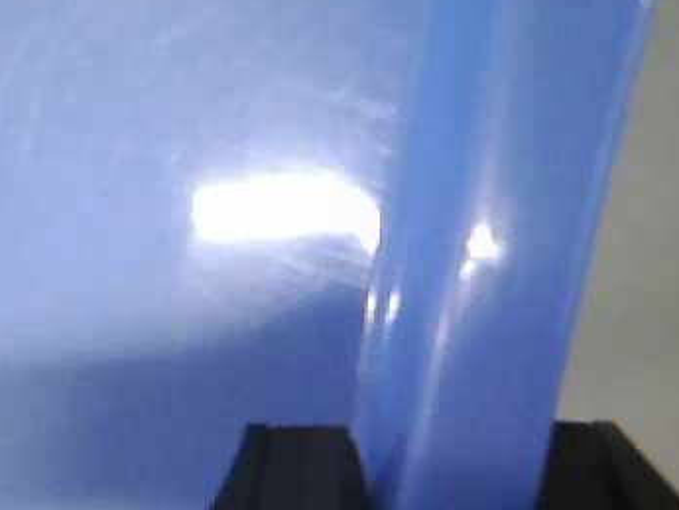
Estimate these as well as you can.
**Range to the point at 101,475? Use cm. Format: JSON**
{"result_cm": 16.4}

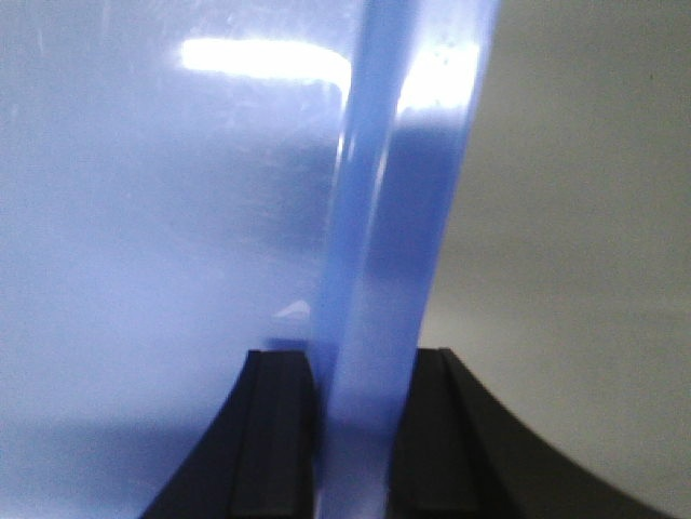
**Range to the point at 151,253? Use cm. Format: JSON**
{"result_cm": 12.9}

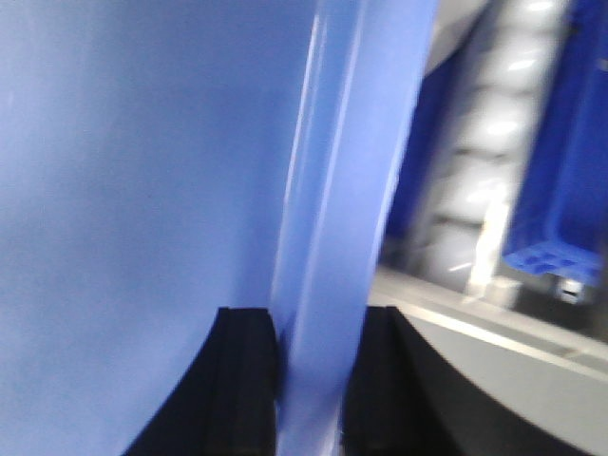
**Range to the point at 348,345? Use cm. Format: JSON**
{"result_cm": 9.5}

